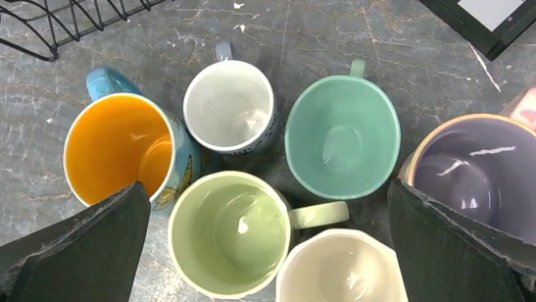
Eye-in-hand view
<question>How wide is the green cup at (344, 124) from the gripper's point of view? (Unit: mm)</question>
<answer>About 89 mm, judging by the image.</answer>
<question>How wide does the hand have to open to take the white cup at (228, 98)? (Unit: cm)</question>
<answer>7 cm or so.</answer>
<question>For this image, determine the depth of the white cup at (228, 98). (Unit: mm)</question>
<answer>It's 337 mm away.</answer>
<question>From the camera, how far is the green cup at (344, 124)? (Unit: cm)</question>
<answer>37 cm or so.</answer>
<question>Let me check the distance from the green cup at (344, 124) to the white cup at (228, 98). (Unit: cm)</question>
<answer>Straight line: 11 cm.</answer>
